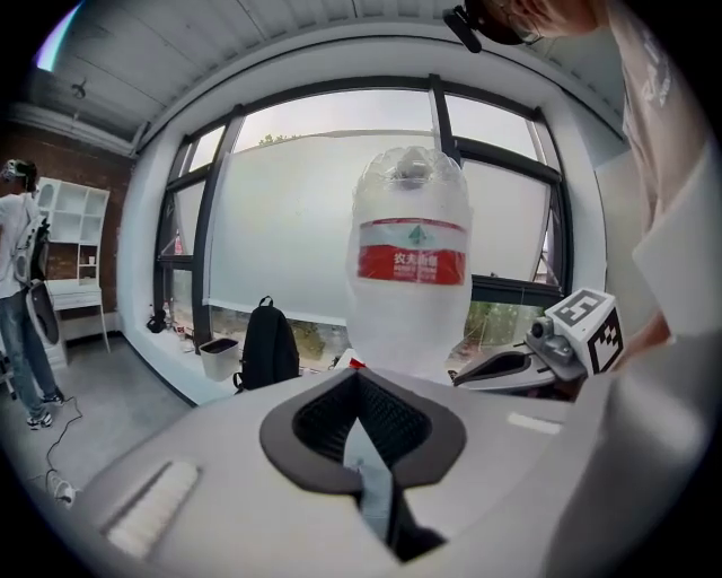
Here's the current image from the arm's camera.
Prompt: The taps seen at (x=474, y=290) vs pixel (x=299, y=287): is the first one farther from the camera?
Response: The camera can't see the taps from here.

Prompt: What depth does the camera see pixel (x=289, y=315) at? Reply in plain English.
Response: In this image, the depth of pixel (x=289, y=315) is roughly 103.0 cm.

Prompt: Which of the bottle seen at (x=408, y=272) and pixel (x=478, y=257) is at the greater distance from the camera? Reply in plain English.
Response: Seen from the camera, of the bottle seen at (x=408, y=272) and pixel (x=478, y=257) the further one is pixel (x=478, y=257).

